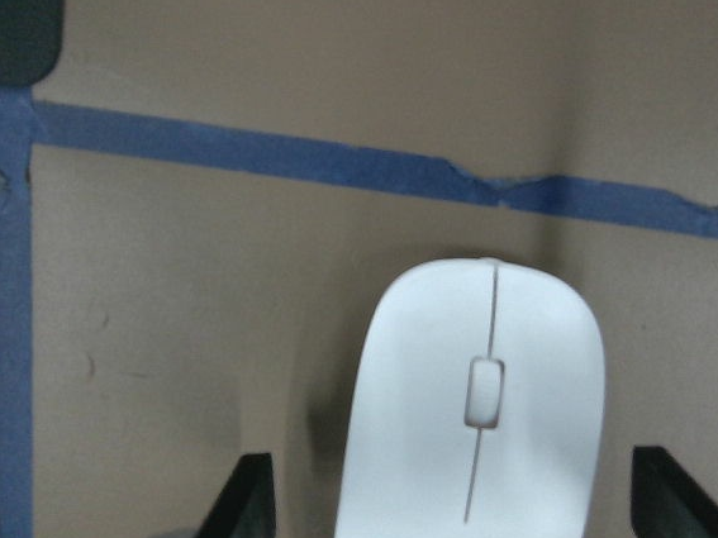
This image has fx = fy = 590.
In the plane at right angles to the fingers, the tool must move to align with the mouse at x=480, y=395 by 0.5 cm to the right and 2.9 cm up.
